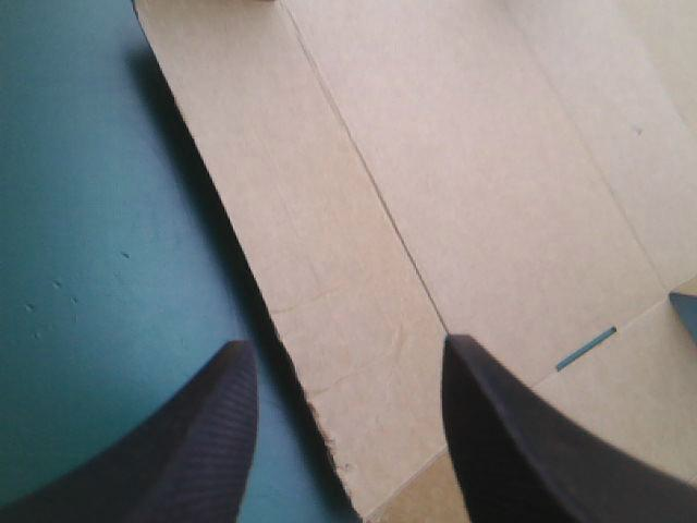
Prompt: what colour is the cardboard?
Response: The cardboard is light brown.

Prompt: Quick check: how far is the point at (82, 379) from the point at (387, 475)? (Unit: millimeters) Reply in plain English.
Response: The distance from the point at (82, 379) to the point at (387, 475) is 141 mm.

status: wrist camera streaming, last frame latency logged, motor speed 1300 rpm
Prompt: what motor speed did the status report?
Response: 1300 rpm

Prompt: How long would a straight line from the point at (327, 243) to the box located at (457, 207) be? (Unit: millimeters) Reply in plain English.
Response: As the crow flies, the point at (327, 243) to the box located at (457, 207) is 93 mm.

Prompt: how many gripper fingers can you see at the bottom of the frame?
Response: Two fingers.

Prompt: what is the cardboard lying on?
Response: It's lying on a dark teal surface.

